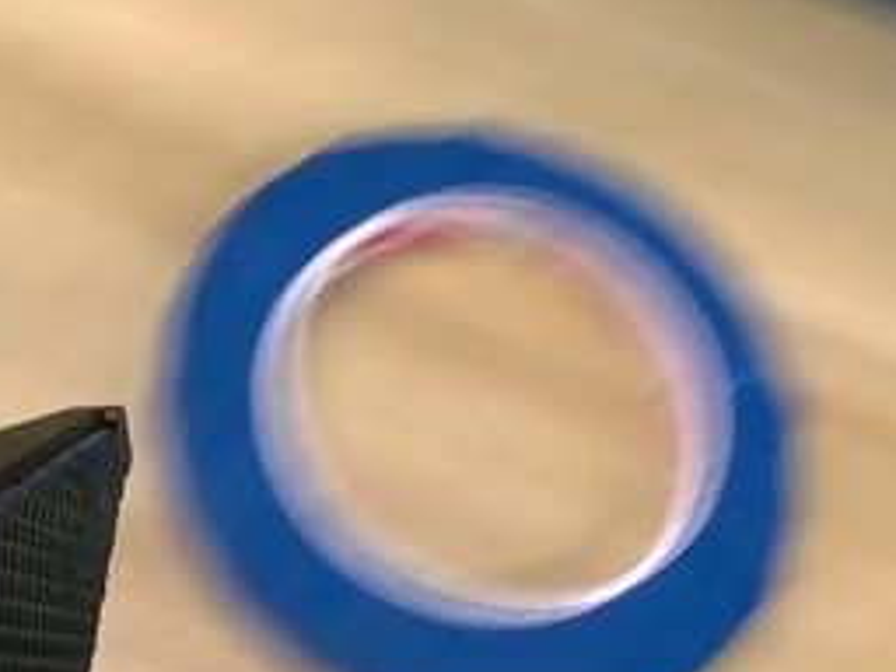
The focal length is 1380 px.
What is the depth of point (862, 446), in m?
0.272
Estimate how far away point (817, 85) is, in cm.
32.3
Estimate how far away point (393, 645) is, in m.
0.224
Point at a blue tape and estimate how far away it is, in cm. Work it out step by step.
Location: (575, 663)
Edge pixels: (208, 250), (755, 615)
Apparent size = sqrt((755 - 208)^2 + (615 - 250)^2) = 658 px
True size ≈ 11.7 cm
Distance = focal length * true size / apparent size = 1380 * 11.7 / 658 = 24.5 cm
